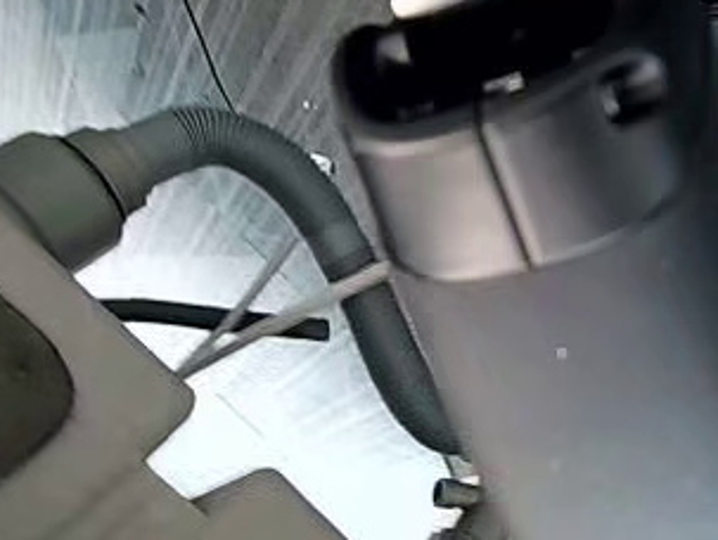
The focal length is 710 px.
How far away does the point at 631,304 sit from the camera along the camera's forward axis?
1.83 inches

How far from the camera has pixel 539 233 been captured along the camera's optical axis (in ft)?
0.15

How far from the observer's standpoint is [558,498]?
58 mm

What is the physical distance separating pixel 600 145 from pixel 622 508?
1.23 inches

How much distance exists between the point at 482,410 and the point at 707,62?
0.102 ft

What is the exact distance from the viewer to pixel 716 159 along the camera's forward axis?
0.04 meters

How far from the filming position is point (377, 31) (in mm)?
54

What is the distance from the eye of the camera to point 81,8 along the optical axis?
97.2cm

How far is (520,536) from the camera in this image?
63 mm

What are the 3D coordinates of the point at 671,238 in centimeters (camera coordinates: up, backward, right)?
(0.2, -4.4, 2.1)

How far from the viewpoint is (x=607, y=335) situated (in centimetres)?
4.8

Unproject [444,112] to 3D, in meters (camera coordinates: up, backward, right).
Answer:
(0.011, -0.048, 0.006)

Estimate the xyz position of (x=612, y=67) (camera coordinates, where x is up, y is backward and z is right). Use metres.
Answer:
(0.013, -0.043, 0.016)

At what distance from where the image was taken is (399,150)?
49 mm
